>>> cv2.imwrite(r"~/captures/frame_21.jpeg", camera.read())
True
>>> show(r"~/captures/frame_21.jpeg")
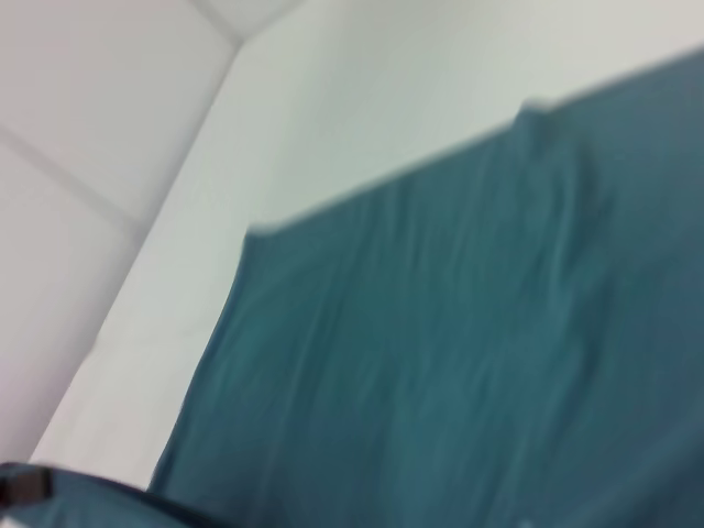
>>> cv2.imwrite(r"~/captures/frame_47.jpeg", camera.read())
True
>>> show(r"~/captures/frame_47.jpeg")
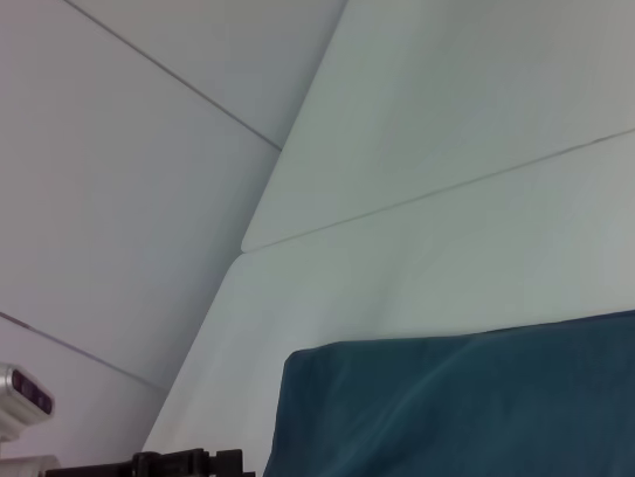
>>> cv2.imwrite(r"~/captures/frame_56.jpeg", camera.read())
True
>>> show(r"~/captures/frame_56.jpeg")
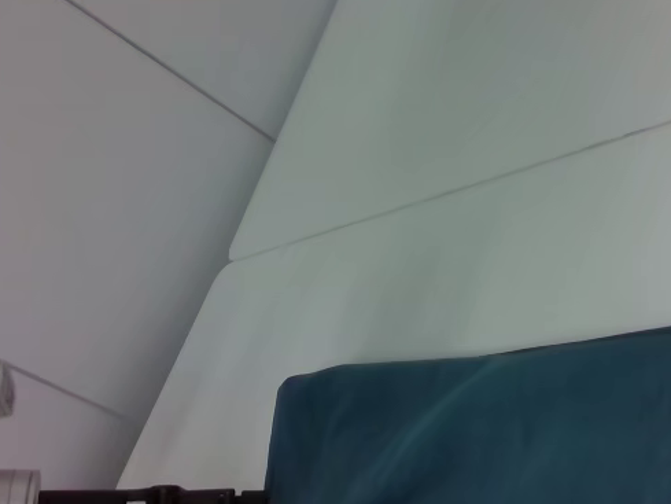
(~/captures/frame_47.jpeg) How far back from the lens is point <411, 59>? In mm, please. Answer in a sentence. The estimated depth of point <411, 59> from the camera is 849 millimeters.
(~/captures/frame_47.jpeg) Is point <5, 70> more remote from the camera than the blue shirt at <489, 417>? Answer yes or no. yes
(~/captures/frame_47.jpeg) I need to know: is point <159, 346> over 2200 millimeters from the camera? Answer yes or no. no
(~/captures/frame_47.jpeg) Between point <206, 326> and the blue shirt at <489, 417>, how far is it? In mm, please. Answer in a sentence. The Euclidean distance from the blue shirt at <489, 417> to point <206, 326> measures 599 millimeters.
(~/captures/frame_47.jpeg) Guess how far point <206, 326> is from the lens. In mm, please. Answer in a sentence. The scene depth at point <206, 326> is 973 millimeters.
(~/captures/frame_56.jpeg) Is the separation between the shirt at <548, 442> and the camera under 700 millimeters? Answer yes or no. yes
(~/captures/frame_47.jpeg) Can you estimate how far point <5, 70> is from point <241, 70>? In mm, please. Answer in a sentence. The direct distance between point <241, 70> and point <5, 70> works out to 330 millimeters.
